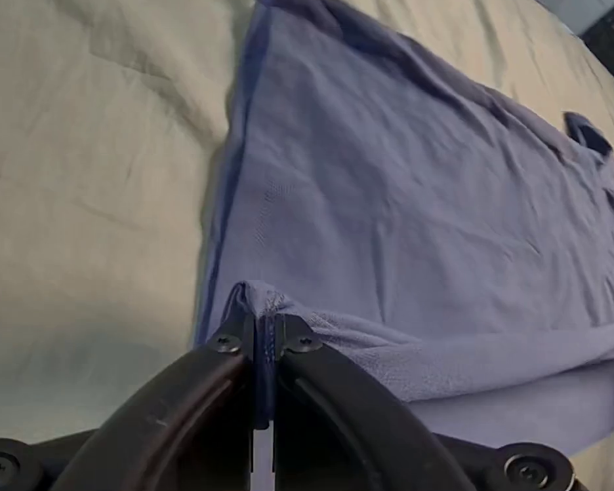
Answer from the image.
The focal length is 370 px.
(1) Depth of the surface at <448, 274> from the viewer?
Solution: about 0.227 meters
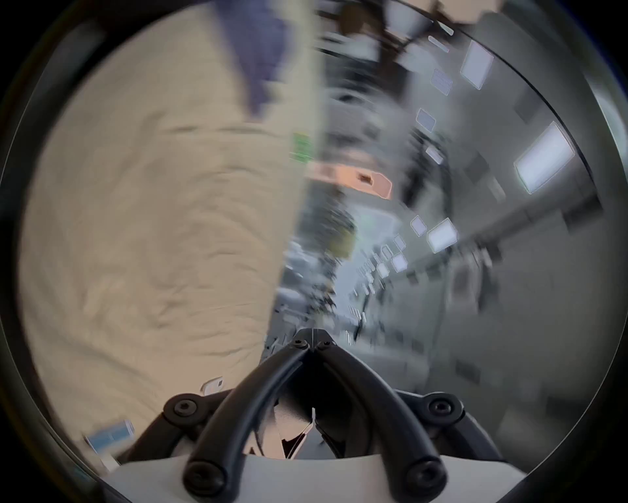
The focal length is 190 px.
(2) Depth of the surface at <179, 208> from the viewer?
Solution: about 0.281 meters
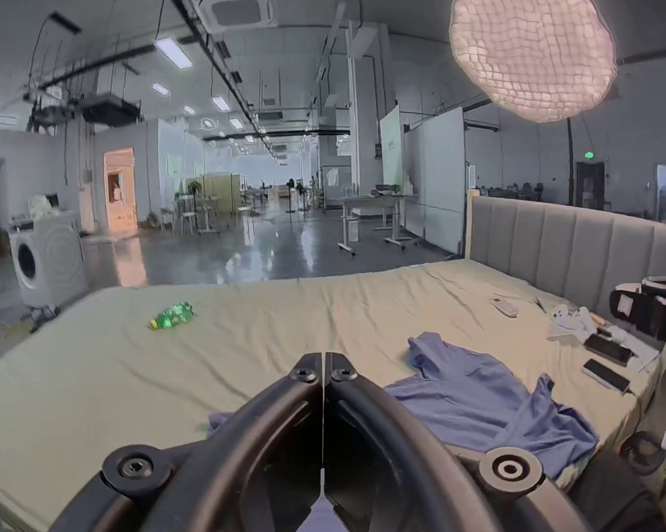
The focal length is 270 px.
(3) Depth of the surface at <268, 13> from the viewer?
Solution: about 2.388 meters
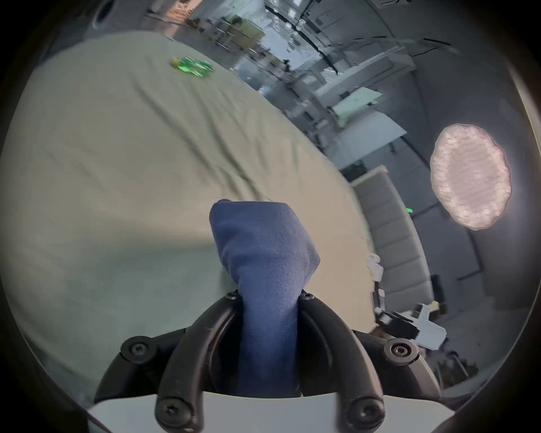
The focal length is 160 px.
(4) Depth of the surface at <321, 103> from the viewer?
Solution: about 2.436 meters
